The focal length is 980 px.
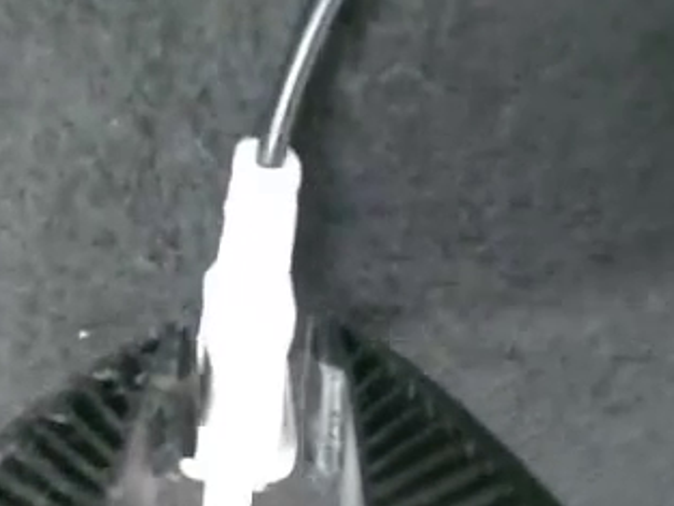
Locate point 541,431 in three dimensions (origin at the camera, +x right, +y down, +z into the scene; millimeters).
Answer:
(30, 26, 145)

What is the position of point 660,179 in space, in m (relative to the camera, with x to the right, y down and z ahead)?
(0.037, -0.009, 0.117)

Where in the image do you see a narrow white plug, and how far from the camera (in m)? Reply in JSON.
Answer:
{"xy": [250, 300], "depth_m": 0.115}

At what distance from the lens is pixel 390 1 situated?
10.3 cm

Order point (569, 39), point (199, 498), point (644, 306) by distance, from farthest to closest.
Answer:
point (199, 498) > point (644, 306) > point (569, 39)

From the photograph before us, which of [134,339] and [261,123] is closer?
[261,123]

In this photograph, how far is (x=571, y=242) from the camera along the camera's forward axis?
0.403 ft

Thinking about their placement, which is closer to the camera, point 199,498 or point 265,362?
point 265,362

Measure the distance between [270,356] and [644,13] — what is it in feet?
0.19

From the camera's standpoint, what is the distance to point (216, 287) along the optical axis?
0.12 metres

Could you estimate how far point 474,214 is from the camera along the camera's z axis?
0.12 metres

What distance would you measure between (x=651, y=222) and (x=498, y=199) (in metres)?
0.02

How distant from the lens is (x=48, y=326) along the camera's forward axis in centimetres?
13.4

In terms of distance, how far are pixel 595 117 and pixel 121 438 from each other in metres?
0.06

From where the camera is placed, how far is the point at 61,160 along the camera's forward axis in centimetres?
11.6

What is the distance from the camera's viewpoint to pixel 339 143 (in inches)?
4.49

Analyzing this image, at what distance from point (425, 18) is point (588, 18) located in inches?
0.67

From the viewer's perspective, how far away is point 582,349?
134 millimetres
